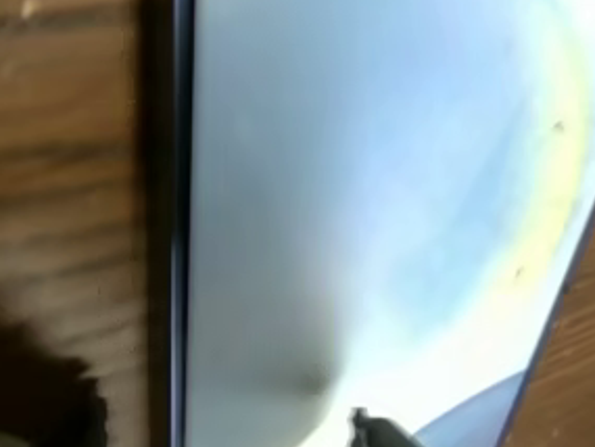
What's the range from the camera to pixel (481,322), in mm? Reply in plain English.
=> The depth of pixel (481,322) is 126 mm.
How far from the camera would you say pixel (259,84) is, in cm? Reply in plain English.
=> Pixel (259,84) lies at roughly 7.5 cm from the camera.
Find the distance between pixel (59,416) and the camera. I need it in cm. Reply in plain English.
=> The distance from the camera to pixel (59,416) is 9.2 cm.
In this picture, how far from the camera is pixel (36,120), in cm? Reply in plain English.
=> The z-distance from the camera to pixel (36,120) is 6.8 cm.
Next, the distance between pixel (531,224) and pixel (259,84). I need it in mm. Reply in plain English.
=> Measured point to point, pixel (531,224) and pixel (259,84) are 64 mm apart.
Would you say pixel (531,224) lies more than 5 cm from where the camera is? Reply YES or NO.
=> YES
